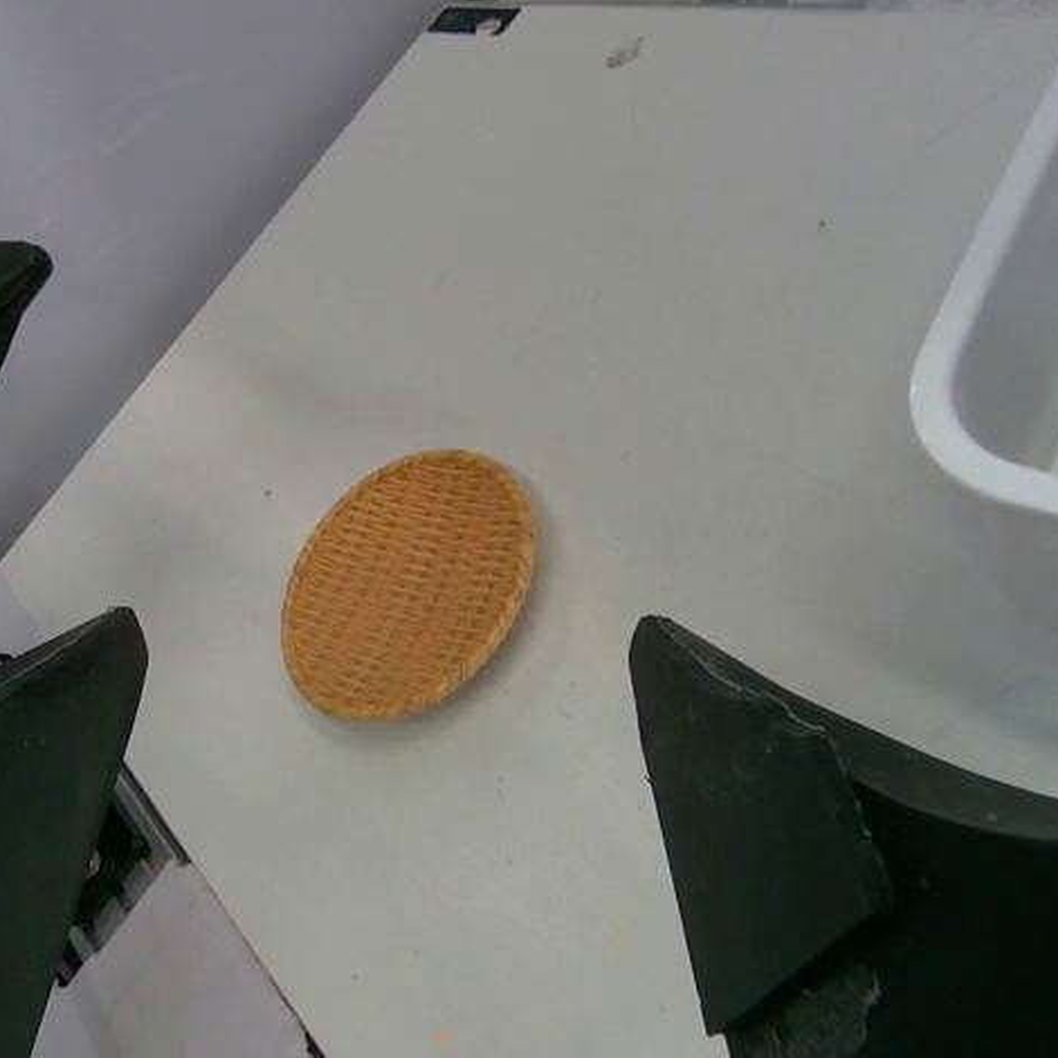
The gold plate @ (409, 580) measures 18.0cm across.
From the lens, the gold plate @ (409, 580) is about 54.0cm away.
